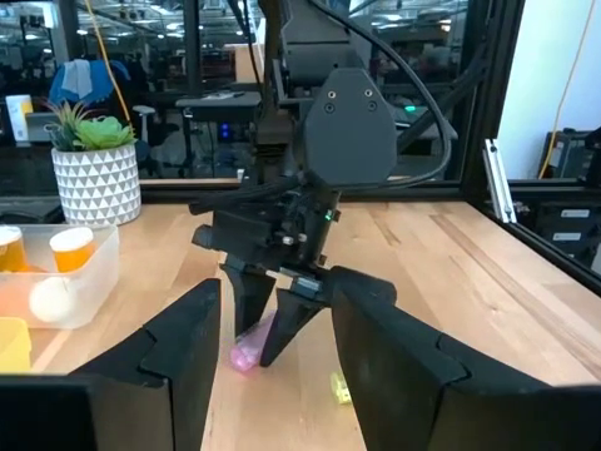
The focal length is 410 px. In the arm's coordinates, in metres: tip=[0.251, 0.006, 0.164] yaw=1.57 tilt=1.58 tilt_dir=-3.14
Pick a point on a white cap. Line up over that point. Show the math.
White cap: pixel (71, 238)
Going straight down, the gripper lands: below the image
Gap right in the image ≈ -0.202 m
Gap up in the image ≈ 0.324 m
Image right, in the arm's axes = (cos(yaw), sin(yaw)) = (cos(1.57), sin(1.57)) = (0.001, 1.000)
Image up, in the arm's axes = (-sin(yaw), cos(yaw)) = (-1.000, 0.001)
Move = gap right · image right + gap up · image up = -0.202 · (0.001, 1.000) + 0.324 · (-1.000, 0.001) = (-0.324, -0.202) m
Goal = tip + move = (0.251, 0.006) + (-0.324, -0.202) = (-0.073, -0.196) m
Length of the move = √((-0.324)² + (-0.202)²) = 0.382 m
Lined up already (within 0.02 m)? 0.382 ≥ 0.02, so no
